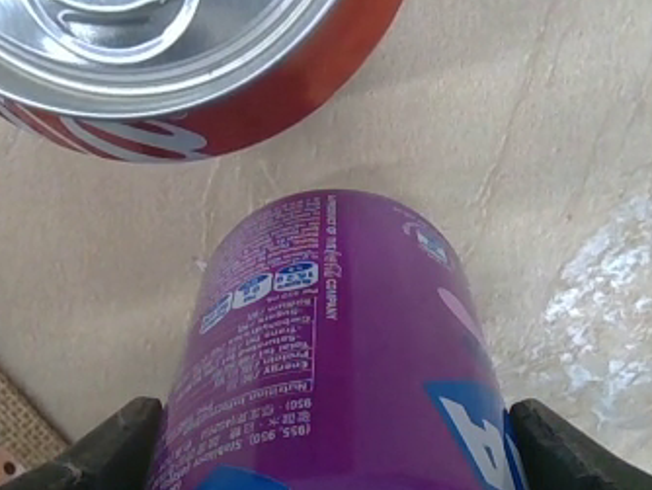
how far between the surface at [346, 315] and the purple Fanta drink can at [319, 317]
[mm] 4 mm.
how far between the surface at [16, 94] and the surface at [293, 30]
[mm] 28 mm.
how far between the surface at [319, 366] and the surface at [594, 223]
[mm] 113 mm.
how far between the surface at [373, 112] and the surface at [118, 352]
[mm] 92 mm.
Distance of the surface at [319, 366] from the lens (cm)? 11.3 cm.
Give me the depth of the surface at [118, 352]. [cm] 20.6 cm.
